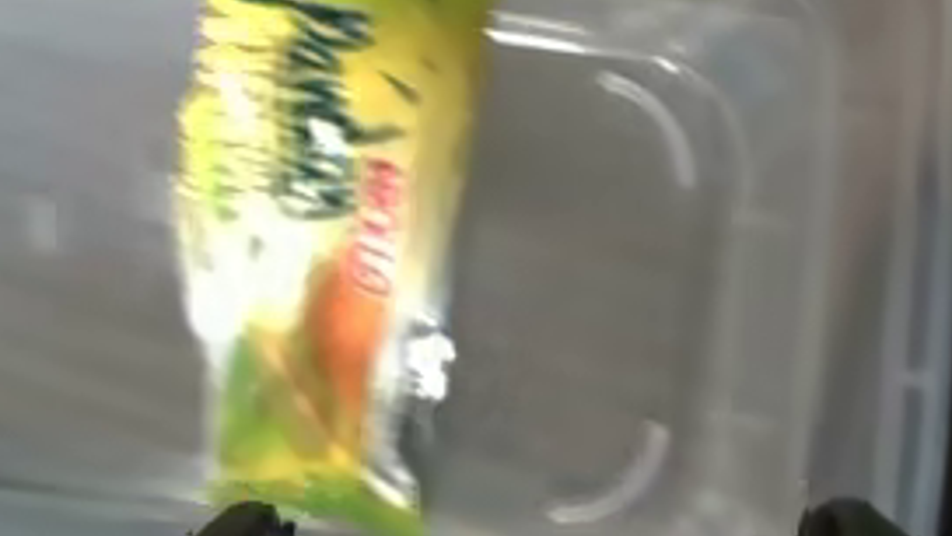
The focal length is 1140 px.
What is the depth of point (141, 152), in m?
0.256
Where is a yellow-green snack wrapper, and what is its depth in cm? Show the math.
Pixel: (327, 211)
Edges: (171, 197), (449, 235)
Size in the image = sqrt((449 - 171)^2 + (235 - 197)^2) = 281 px
Physical size: about 5.1 cm
Distance from the camera = focal length * physical size / size in the image = 1140 * 5.1 / 281 = 20.7 cm
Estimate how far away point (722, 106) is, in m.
0.269
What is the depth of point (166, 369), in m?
0.249
